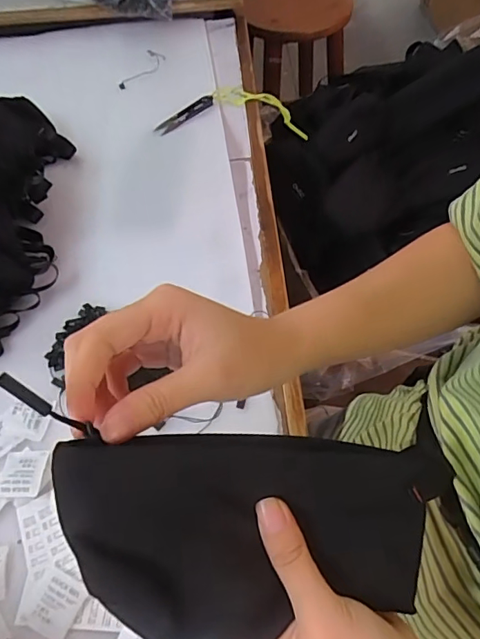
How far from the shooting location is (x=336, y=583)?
0.774 ft

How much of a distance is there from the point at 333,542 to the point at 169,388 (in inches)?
4.42

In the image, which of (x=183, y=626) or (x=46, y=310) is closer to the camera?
(x=183, y=626)

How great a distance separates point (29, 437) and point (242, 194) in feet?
1.165

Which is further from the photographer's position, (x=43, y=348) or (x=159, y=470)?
(x=43, y=348)

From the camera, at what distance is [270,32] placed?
1113 millimetres

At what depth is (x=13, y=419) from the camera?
17.76 inches

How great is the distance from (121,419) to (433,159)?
0.783 m

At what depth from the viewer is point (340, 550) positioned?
24.2 cm

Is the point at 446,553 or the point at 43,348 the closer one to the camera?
the point at 446,553

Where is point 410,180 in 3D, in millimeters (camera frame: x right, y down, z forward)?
(287, -233, 832)

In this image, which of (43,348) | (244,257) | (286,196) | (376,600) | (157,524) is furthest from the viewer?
(286,196)

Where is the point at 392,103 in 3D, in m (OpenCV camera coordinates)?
(0.254, -0.360, 0.828)

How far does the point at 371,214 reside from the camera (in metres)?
0.808

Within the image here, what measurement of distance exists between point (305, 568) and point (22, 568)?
0.269 metres

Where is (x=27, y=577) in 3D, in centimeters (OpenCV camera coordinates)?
(-16.5, 20.1, 38.3)

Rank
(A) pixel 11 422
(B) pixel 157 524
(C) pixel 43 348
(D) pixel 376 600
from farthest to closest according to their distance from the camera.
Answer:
1. (C) pixel 43 348
2. (A) pixel 11 422
3. (D) pixel 376 600
4. (B) pixel 157 524

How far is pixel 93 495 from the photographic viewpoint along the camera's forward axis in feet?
0.669

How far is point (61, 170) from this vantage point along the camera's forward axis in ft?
2.055

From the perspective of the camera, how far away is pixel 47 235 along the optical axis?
1.848ft

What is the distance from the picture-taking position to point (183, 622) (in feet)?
0.705

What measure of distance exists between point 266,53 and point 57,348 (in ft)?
3.105

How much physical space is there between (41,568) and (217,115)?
563 millimetres
